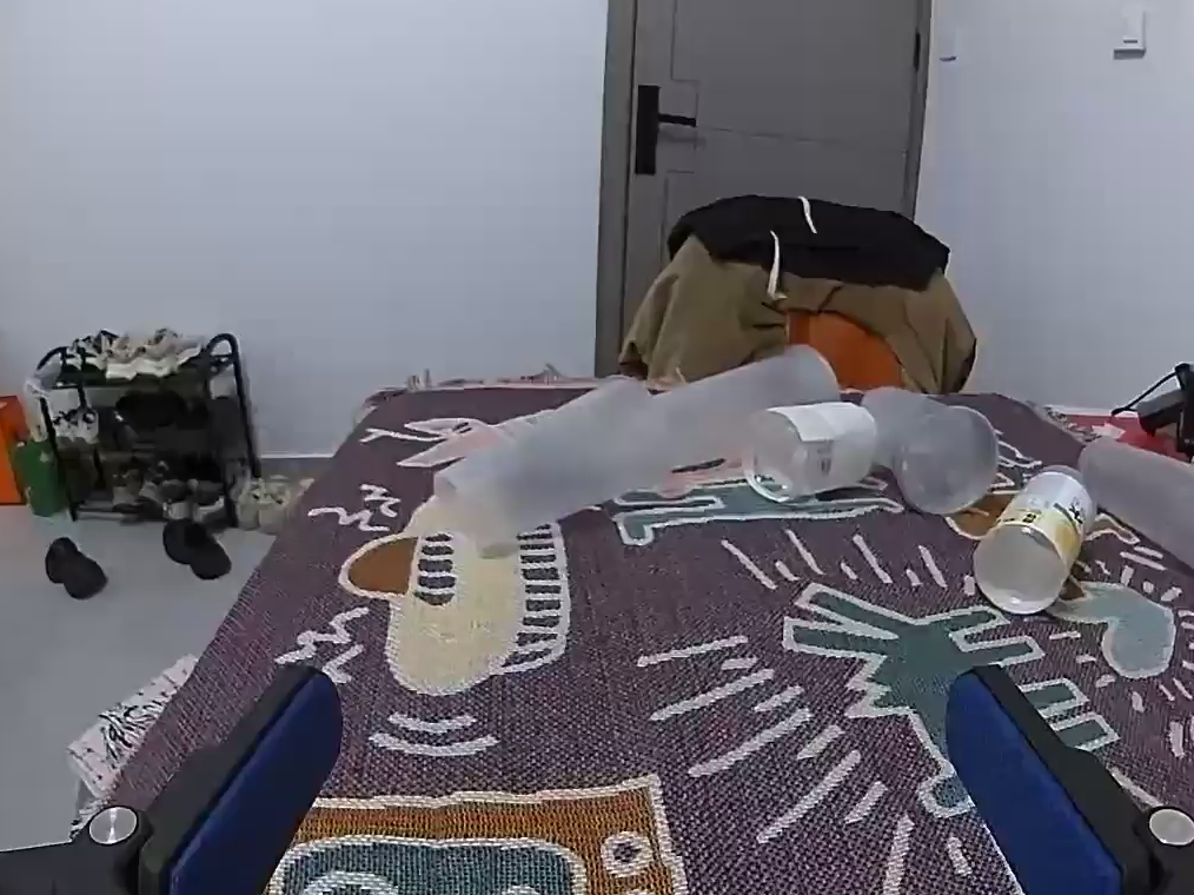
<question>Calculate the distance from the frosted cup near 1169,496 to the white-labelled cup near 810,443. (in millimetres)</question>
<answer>about 296 millimetres</answer>
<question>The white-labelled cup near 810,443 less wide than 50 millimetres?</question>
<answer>no</answer>
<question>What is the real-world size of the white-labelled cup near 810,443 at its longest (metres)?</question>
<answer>about 0.096 metres</answer>
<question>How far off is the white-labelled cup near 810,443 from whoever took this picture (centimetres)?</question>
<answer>about 50.2 centimetres</answer>
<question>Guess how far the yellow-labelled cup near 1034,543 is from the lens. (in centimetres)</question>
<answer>about 38.8 centimetres</answer>
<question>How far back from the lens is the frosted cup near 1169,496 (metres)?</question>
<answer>about 0.451 metres</answer>
